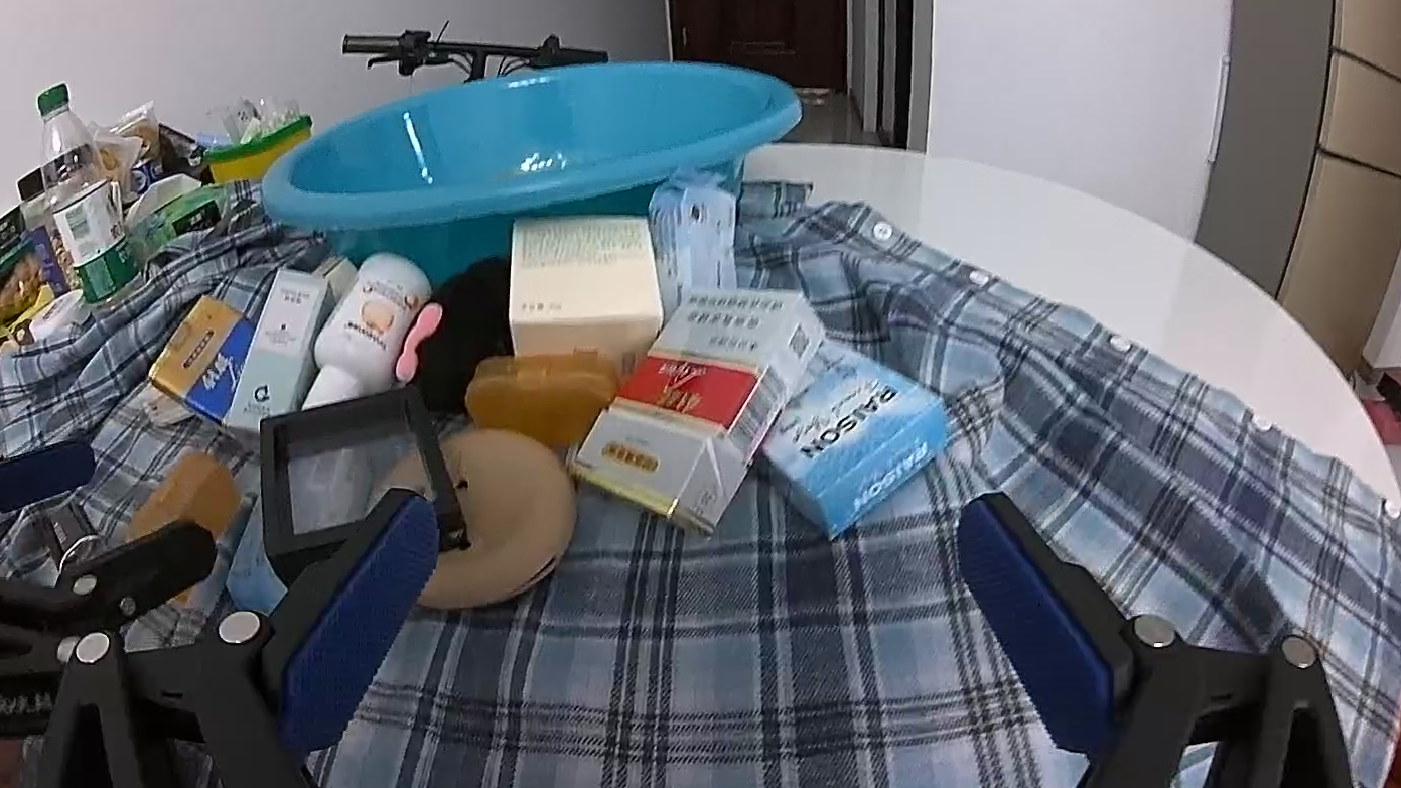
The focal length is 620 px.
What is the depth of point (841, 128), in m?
3.25
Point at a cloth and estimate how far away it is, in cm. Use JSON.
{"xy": [747, 736], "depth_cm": 14.0}
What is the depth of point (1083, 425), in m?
0.21
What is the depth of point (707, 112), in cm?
44.0
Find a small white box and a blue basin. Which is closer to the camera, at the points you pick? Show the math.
Small white box: pixel (585, 290), depth: about 23.2 cm
Blue basin: pixel (613, 140), depth: about 49.9 cm
Comparison: 23.2 < 49.9
Closer: small white box
